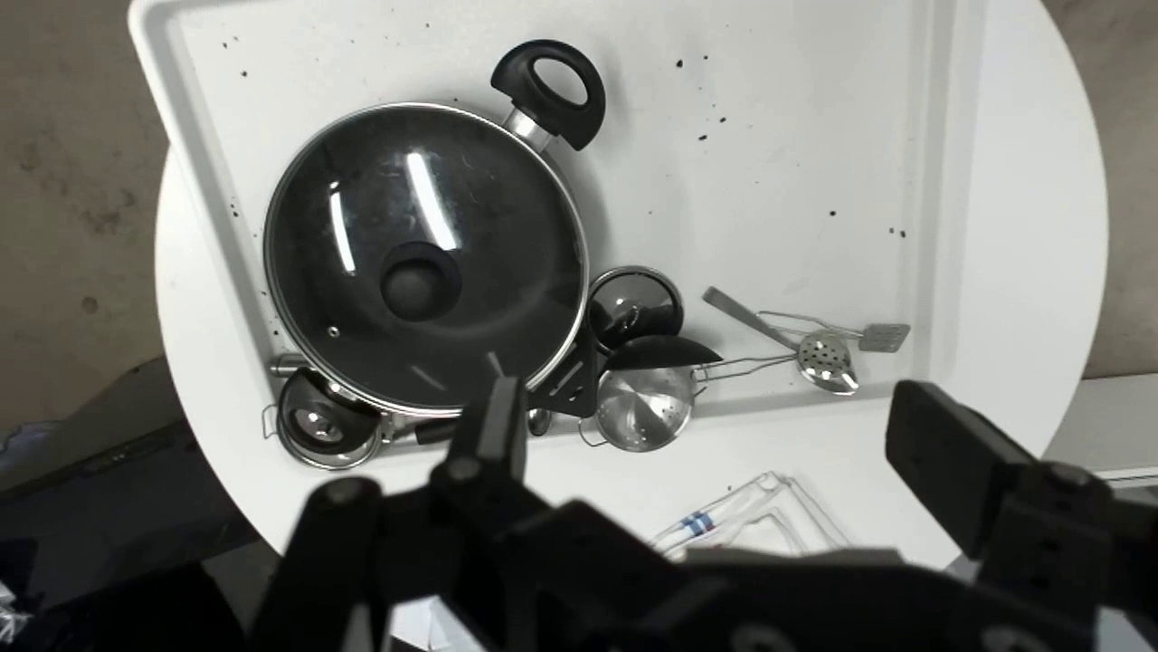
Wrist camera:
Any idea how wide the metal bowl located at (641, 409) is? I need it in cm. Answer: That'd be about 8.7 cm.
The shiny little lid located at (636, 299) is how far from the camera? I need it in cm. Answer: Roughly 60.9 cm.
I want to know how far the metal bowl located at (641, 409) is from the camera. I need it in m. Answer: Looks like 0.589 m.
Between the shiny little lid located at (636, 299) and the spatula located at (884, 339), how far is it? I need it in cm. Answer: Around 23.3 cm, point to point.
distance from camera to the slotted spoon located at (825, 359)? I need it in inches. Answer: Roughly 23.7 in from the viewpoint.
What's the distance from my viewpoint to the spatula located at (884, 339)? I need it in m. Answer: It's roughly 0.616 m from the lens.
